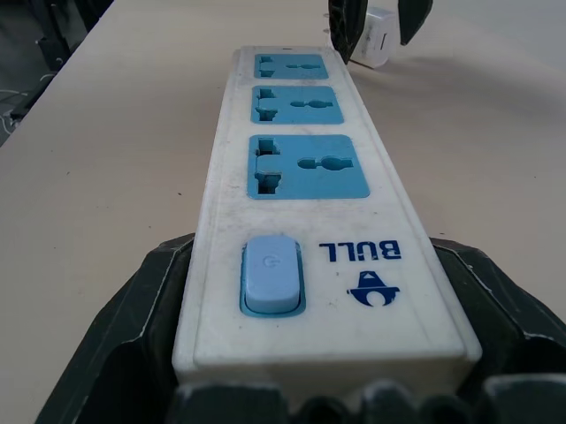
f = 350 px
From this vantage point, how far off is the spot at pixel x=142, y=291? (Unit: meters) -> 0.063
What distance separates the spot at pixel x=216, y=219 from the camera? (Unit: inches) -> 3.1
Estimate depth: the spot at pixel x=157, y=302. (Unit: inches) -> 2.4
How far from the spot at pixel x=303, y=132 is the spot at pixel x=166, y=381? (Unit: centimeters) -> 7.8
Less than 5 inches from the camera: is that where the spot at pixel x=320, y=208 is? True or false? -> True.
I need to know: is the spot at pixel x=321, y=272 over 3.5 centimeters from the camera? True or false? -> True.
